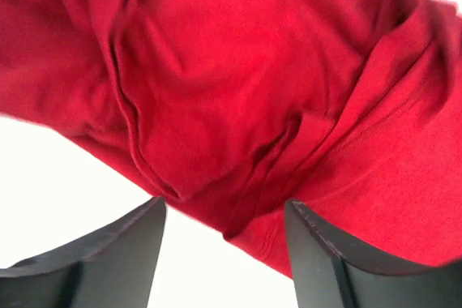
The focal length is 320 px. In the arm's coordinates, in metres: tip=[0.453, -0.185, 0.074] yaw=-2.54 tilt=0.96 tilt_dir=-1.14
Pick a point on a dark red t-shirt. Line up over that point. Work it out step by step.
Dark red t-shirt: at (241, 91)
Spot straight below the gripper: (212, 202)
Offset right in the picture ≈ 0.012 m
Offset up in the picture ≈ 0.060 m
Picture right, in the arm's axes = (cos(yaw), sin(yaw)) = (cos(-2.54), sin(-2.54)) = (-0.824, -0.566)
Picture up, in the arm's axes = (-sin(yaw), cos(yaw)) = (0.566, -0.824)
Move = offset right × picture right + offset up × picture up = 0.012 × (-0.824, -0.566) + 0.060 × (0.566, -0.824) = (0.024, -0.056) m
New position = tip + move = (0.453, -0.185) + (0.024, -0.056) = (0.477, -0.241) m
Distance to move = √(0.024² + (-0.056)²) = 0.061 m
Lined up already (within 0.02 m)? 0.061 ≥ 0.02, so no
